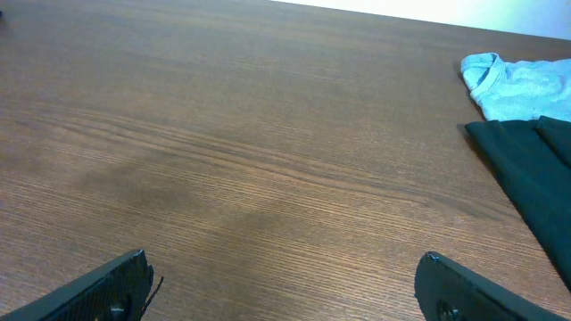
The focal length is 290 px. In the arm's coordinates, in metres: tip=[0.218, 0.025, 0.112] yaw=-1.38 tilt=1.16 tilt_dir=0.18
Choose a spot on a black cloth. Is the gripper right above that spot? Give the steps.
Black cloth: pixel (526, 146)
Where the gripper would land: below the picture
Offset right in the picture ≈ 0.258 m
Offset up in the picture ≈ 0.176 m
Picture right, in the arm's axes = (cos(yaw), sin(yaw)) = (cos(-1.38), sin(-1.38)) = (0.190, -0.982)
Picture up, in the arm's axes = (-sin(yaw), cos(yaw)) = (0.982, 0.190)
Move = offset right · picture right + offset up · picture up = 0.258 · (0.190, -0.982) + 0.176 · (0.982, 0.190) = (0.222, -0.220) m
New position = tip + move = (0.218, 0.025) + (0.222, -0.220) = (0.440, -0.195) m
Length of the move = √(0.222² + (-0.220)²) = 0.313 m
Lined up (within 0.02 m)? 0.313 ≥ 0.02, so no
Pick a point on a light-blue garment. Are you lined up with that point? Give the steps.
Light-blue garment: pixel (520, 90)
Where the gripper would land: below the picture
Offset right in the picture ≈ 0.313 m
Offset up in the picture ≈ 0.285 m
Picture right, in the arm's axes = (cos(yaw), sin(yaw)) = (cos(-1.38), sin(-1.38)) = (0.190, -0.982)
Picture up, in the arm's axes = (-sin(yaw), cos(yaw)) = (0.982, 0.190)
Move = offset right · picture right + offset up · picture up = 0.313 · (0.190, -0.982) + 0.285 · (0.982, 0.190) = (0.339, -0.253) m
New position = tip + move = (0.218, 0.025) + (0.339, -0.253) = (0.557, -0.228) m
Length of the move = √(0.339² + (-0.253)²) = 0.423 m
Lined up (within 0.02 m)? 0.423 ≥ 0.02, so no
